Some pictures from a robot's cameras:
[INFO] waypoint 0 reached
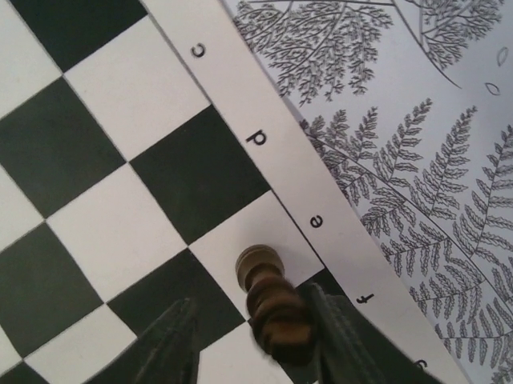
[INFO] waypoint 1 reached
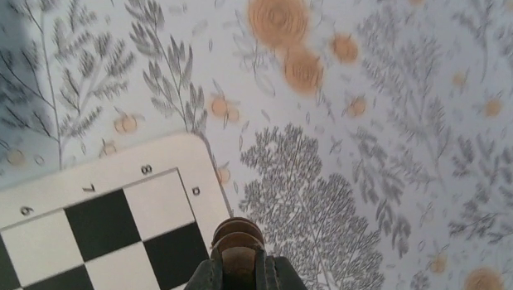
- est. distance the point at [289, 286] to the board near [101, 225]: 17.9 cm
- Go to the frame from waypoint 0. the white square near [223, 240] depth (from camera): 12.7 cm
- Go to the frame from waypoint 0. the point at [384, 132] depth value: 12.8 cm
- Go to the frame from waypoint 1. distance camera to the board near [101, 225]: 21.7 cm
